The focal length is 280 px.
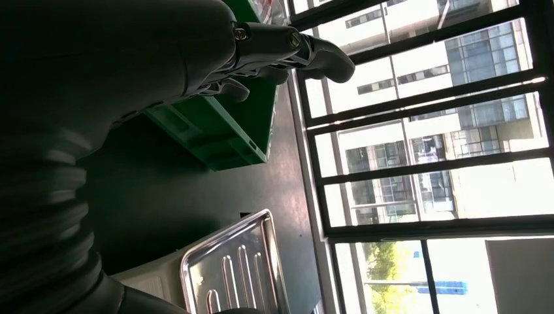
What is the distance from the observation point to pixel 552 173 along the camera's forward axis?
7.681 feet
